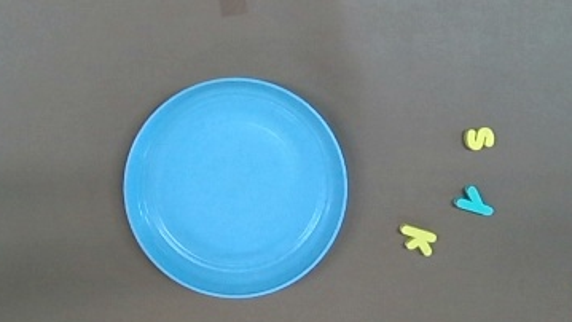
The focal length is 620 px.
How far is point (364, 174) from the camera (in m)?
0.567
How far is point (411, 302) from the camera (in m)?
0.576
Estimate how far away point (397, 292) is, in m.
0.575
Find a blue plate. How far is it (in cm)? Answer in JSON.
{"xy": [235, 182], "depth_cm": 56.2}
